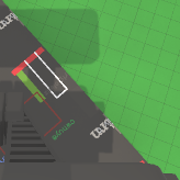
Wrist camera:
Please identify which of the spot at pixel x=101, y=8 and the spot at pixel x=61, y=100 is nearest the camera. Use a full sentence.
Of the two, the spot at pixel x=101, y=8 and the spot at pixel x=61, y=100, the one nearest the camera is the spot at pixel x=61, y=100.
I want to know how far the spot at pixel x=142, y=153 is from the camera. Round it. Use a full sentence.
By my estimate, the spot at pixel x=142, y=153 is 7 inches from the camera.
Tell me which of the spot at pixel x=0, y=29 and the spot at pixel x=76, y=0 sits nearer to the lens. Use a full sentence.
Of the spot at pixel x=0, y=29 and the spot at pixel x=76, y=0, the one in front from the camera's view is the spot at pixel x=0, y=29.
